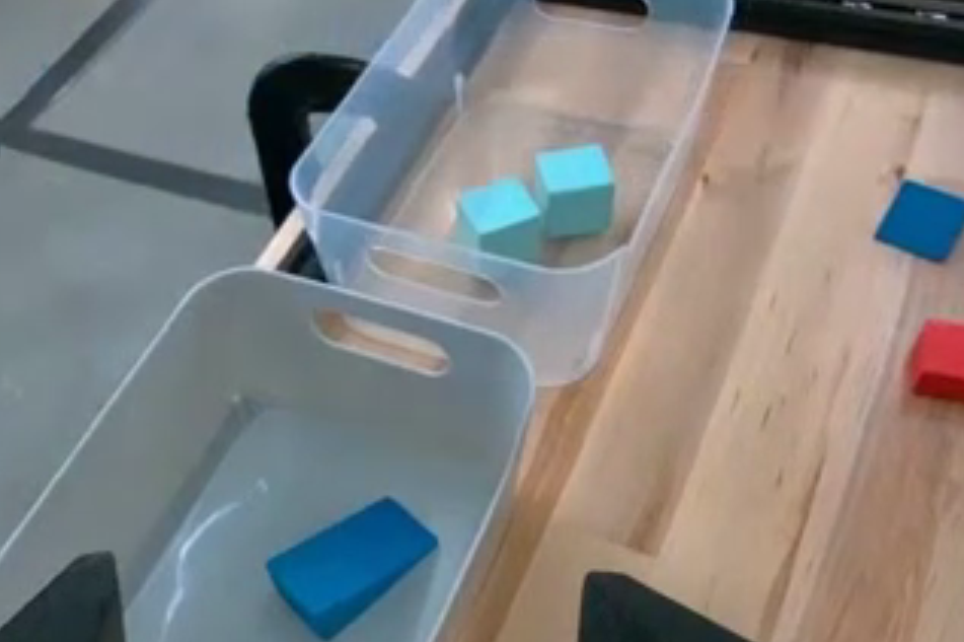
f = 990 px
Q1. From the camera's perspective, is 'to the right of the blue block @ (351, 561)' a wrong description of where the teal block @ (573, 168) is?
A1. No

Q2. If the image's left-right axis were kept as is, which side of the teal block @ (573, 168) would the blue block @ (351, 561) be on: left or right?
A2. Left

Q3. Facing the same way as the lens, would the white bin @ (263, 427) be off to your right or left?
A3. Left

